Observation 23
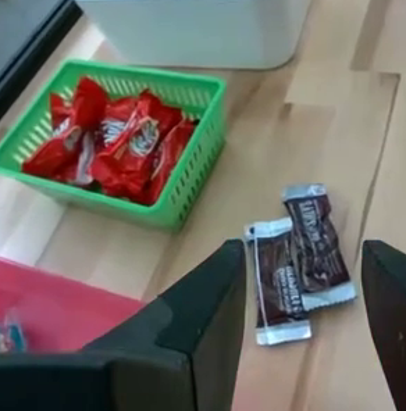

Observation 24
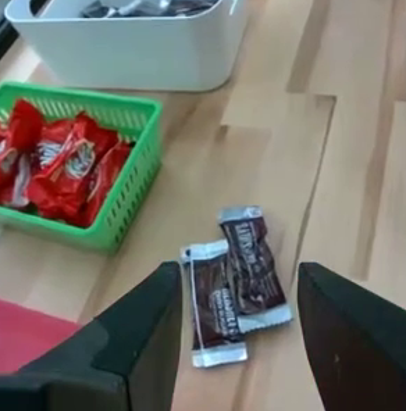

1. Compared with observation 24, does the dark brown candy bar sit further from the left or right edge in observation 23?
left
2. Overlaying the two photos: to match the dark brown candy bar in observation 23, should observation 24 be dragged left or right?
right
